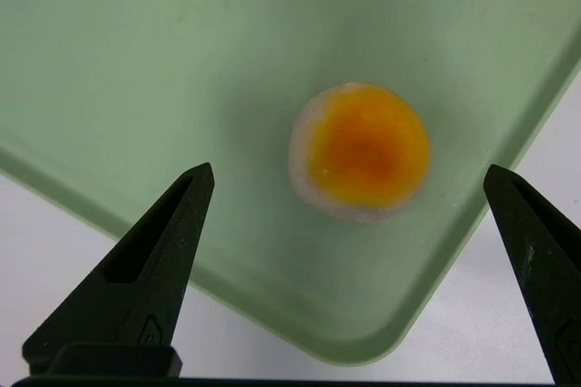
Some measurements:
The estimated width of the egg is 6.4 centimetres.
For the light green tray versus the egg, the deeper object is the light green tray.
